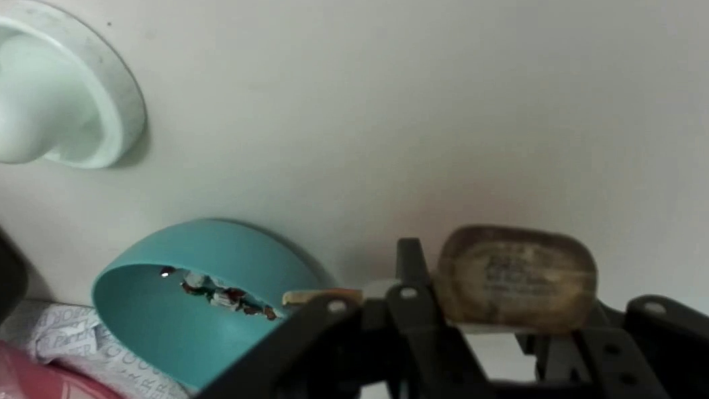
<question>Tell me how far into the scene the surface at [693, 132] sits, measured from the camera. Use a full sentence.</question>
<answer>The range from the camera to the surface at [693, 132] is 22.5cm.</answer>
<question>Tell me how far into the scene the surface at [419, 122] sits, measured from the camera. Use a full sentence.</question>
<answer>The range from the camera to the surface at [419, 122] is 25.8cm.</answer>
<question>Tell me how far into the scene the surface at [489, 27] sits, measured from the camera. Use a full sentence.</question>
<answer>The range from the camera to the surface at [489, 27] is 21.6cm.</answer>
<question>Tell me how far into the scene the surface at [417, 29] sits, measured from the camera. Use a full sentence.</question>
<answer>The range from the camera to the surface at [417, 29] is 22.6cm.</answer>
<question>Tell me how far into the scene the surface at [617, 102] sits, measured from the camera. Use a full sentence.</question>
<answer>The range from the camera to the surface at [617, 102] is 22.5cm.</answer>
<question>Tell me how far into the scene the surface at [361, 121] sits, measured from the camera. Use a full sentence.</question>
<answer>The range from the camera to the surface at [361, 121] is 26.7cm.</answer>
